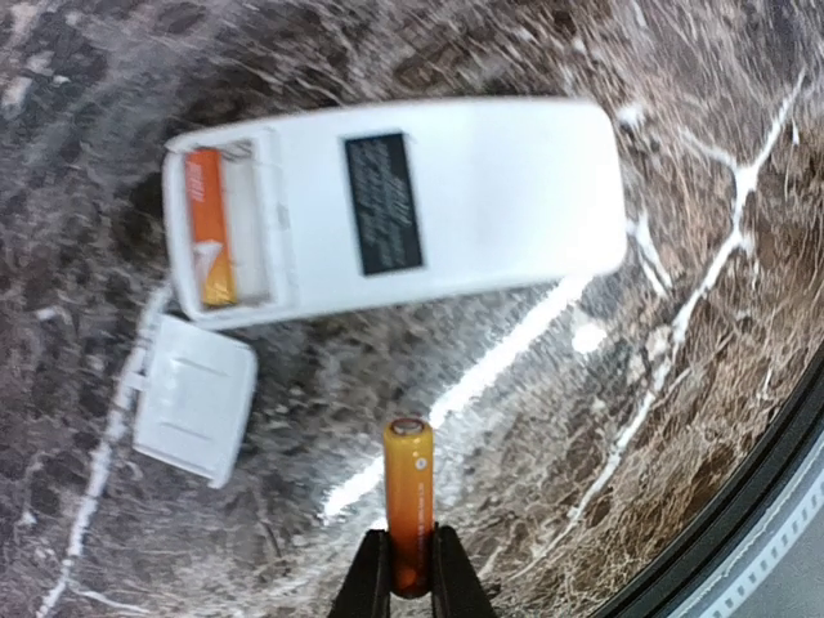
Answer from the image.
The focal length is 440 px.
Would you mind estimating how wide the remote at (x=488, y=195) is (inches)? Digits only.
2.1

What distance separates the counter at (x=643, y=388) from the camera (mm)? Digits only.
149

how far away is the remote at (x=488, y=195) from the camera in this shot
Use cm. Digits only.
11.3

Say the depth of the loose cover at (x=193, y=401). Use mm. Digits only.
127

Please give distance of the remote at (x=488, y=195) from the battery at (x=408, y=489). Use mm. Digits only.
76

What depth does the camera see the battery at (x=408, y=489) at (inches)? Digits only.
3.3

